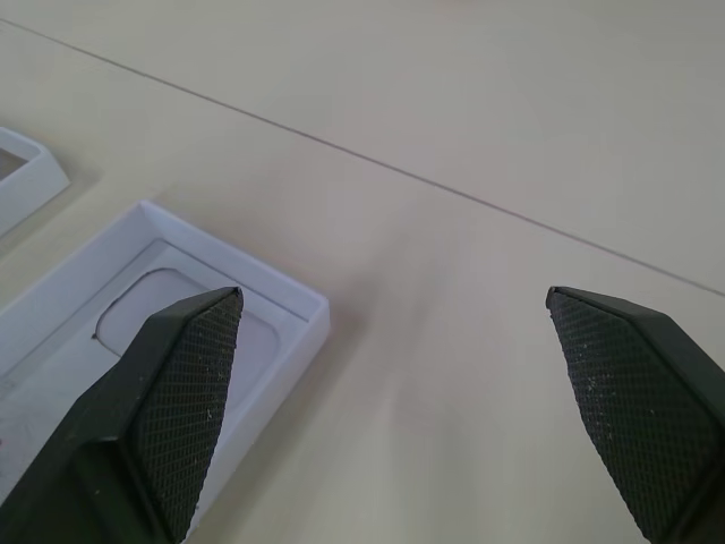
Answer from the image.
does the spot at pixel <685, 427> sit closer to the lens than the spot at pixel <418, 367> does
yes
Measure how much further back the spot at pixel <338, 459> is relative to the spot at pixel <636, 416>. Round it.
The spot at pixel <338, 459> is 4 in farther back.
Which is at less depth: the spot at pixel <95, 194> or the spot at pixel <20, 401>?
Should be the spot at pixel <20, 401>.
Determine whether the spot at pixel <254, 292> is located at a distance greater than 20 in from the camera.
no
Using depth, how far is the spot at pixel <685, 427> from the spot at pixel <338, 459>? Round it.
Just about 5 in.
